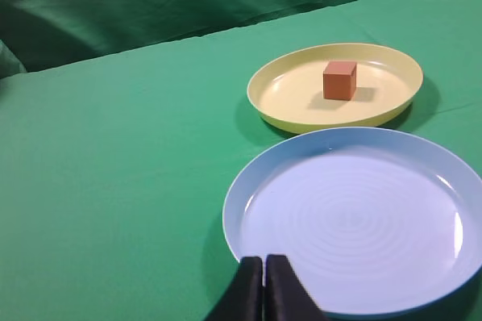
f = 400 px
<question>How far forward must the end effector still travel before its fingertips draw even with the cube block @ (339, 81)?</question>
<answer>About 362 mm.</answer>
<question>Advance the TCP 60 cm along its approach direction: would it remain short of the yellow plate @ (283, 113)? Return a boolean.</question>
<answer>false</answer>
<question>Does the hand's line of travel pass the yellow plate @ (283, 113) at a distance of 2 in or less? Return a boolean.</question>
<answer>true</answer>
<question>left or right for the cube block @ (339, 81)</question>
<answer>Looks like right.</answer>
